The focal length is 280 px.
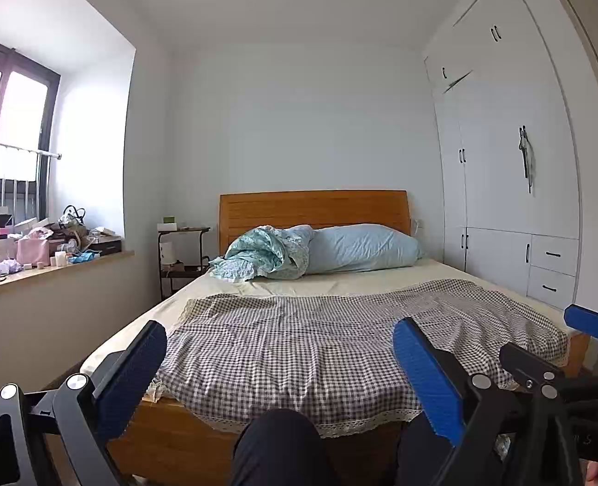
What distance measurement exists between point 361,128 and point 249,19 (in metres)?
1.51

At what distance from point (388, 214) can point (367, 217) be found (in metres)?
0.22

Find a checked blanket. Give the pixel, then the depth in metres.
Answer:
[328,348], 0.748 metres

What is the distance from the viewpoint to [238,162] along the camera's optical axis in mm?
2524

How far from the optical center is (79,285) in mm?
1248

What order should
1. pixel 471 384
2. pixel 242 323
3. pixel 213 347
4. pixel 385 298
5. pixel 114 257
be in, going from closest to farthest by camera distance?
pixel 471 384, pixel 213 347, pixel 242 323, pixel 385 298, pixel 114 257

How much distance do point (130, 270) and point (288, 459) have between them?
1.99 m

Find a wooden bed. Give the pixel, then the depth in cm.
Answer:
[171, 436], 51.2 cm

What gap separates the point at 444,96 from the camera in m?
2.25

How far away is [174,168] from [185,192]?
0.27 metres

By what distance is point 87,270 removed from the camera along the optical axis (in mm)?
1344

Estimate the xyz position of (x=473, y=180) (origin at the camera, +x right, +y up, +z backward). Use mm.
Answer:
(1478, 520, -2032)

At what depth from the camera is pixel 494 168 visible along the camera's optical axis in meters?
1.72

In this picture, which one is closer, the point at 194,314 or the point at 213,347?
the point at 213,347

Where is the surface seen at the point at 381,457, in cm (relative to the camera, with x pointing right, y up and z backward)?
(22.1, -54.1, -55.0)

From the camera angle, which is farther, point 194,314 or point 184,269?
point 184,269

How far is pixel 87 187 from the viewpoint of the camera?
173.9cm

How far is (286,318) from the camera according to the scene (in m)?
1.01

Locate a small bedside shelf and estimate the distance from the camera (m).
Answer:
[183, 256], 2.232 m

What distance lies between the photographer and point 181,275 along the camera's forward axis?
2.15 m

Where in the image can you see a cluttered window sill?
(19, 277)
